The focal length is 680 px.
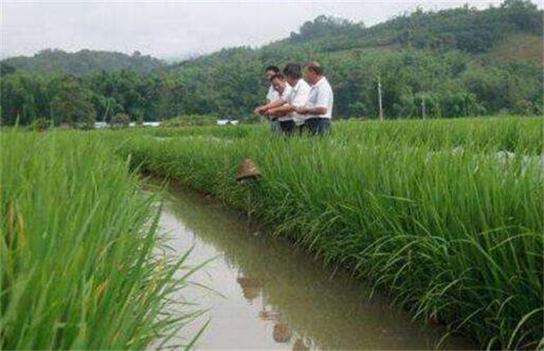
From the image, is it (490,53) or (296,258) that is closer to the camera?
(296,258)

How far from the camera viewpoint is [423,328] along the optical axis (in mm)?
2752

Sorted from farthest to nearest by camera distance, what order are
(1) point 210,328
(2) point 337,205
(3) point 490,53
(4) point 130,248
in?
(3) point 490,53 → (2) point 337,205 → (1) point 210,328 → (4) point 130,248

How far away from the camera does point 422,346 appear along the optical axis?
8.42 ft

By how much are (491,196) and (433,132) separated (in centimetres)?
619

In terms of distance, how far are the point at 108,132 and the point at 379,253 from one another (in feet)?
18.1

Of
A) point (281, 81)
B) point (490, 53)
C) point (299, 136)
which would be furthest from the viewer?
point (490, 53)

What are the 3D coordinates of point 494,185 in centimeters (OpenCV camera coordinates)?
(85, 4, 261)

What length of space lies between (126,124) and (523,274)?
57.2ft

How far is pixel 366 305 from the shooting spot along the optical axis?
3111 mm

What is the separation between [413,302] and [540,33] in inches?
2791

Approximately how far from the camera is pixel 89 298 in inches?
58.5

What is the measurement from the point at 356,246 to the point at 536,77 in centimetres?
5252

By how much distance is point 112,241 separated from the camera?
6.40 ft

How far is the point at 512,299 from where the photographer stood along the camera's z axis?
92.1 inches

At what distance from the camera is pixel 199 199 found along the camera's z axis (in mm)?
7344

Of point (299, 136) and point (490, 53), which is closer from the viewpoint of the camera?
point (299, 136)

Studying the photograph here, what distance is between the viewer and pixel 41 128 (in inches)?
236

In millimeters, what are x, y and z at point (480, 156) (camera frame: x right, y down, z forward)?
(978, -88, 3178)

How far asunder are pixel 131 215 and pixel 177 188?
584 centimetres

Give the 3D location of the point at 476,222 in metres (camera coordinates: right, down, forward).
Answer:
(0.78, 0.18, 2.57)

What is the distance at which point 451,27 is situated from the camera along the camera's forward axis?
69.8 m

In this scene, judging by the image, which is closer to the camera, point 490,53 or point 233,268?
point 233,268
